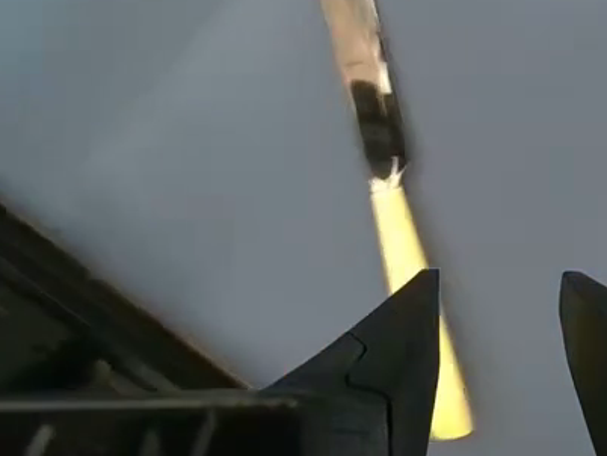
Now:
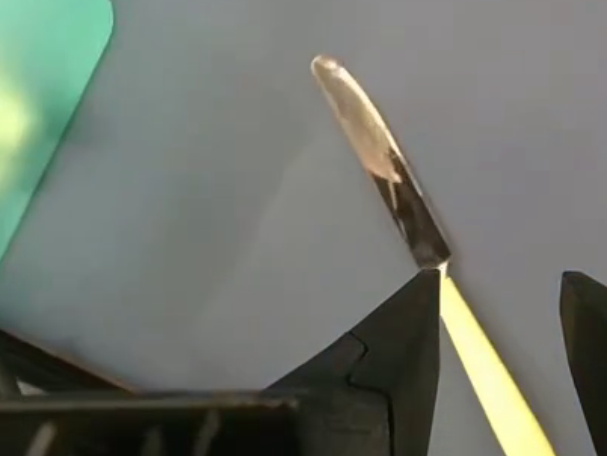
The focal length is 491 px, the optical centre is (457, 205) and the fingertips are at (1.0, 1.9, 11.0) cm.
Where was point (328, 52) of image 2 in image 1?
out of view
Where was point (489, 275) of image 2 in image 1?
[443, 186]
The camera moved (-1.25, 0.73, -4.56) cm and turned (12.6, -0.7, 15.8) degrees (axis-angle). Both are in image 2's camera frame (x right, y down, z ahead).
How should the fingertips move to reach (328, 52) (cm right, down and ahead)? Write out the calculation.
In image 1: out of view, so can't triangulate
Depth ≈ 20.9 cm
Right of the camera = (x − centre x) × depth ÷ focal length = (328 − 457) × 20.9 ÷ 491 = -5.5 cm
Down from the camera = (y − centre y) × depth ÷ focal length = (52 − 205) × 20.9 ÷ 491 = -6.5 cm
From the fingertips = (right, down, depth) − fingertips = (-5.5, -6.5, 20.9) − (1.0, 1.9, 11.0) = (-6.5, -8.4, 9.9) cm
Would closing now pinch that exact spot? no
